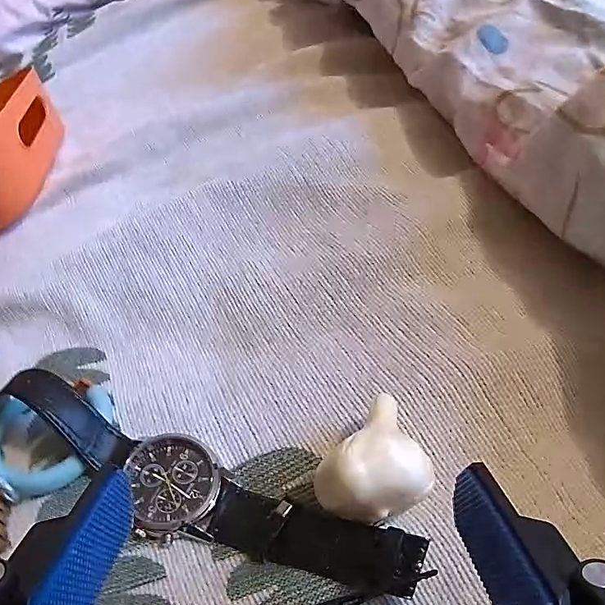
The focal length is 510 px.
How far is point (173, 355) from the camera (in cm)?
22.0
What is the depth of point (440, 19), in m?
0.247
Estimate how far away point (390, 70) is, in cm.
30.8
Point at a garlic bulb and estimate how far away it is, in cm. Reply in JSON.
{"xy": [376, 473], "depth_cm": 13.1}
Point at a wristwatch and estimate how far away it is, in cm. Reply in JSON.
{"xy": [185, 492], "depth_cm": 16.6}
